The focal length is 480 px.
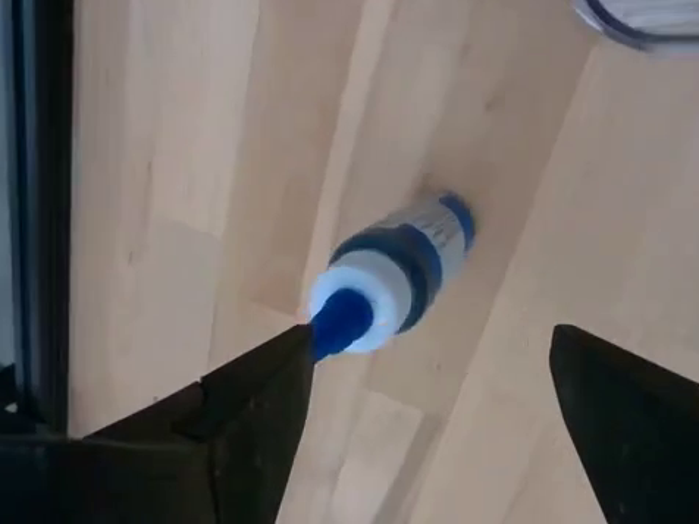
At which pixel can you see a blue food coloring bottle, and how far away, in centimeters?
(395, 272), 13.7 centimeters

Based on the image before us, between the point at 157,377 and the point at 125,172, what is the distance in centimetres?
12.2

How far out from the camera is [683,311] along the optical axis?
0.188 metres

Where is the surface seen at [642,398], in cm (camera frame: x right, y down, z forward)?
(4.5, 2.1, 6.9)

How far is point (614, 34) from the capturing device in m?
0.171

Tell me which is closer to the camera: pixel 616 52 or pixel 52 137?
pixel 616 52

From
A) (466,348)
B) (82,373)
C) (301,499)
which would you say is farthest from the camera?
(82,373)

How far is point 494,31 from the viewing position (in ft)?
0.606

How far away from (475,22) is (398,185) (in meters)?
0.073

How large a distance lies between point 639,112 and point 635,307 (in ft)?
0.266

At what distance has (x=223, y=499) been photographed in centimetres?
6.4

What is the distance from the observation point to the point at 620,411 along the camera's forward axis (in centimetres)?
7.5

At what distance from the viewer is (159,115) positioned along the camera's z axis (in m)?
0.246

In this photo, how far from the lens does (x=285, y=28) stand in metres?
0.213

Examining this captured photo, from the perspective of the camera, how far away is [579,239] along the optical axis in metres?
0.195

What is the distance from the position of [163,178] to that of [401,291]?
0.172 m

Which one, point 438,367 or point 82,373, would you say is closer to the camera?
point 438,367

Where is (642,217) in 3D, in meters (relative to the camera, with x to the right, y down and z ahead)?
(0.120, -0.018, 0.184)
